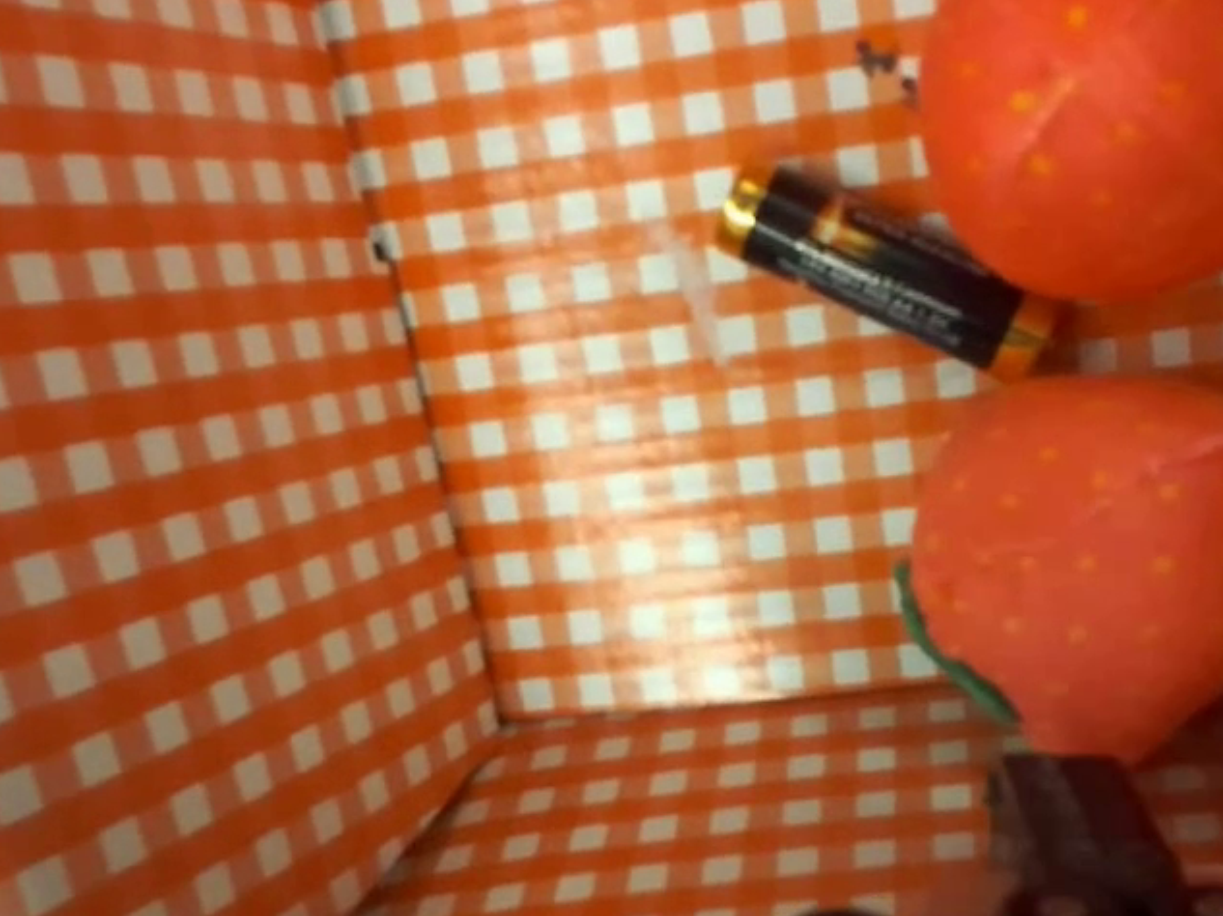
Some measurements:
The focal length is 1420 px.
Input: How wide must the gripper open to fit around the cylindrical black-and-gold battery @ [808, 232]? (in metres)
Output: 0.015 metres
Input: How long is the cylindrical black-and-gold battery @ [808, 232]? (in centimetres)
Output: 5.0 centimetres
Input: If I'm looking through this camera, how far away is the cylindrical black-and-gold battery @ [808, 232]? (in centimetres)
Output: 20.3 centimetres
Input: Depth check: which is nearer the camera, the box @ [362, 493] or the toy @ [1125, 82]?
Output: the toy
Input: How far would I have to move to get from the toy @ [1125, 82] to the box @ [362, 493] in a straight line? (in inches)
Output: 4.8 inches
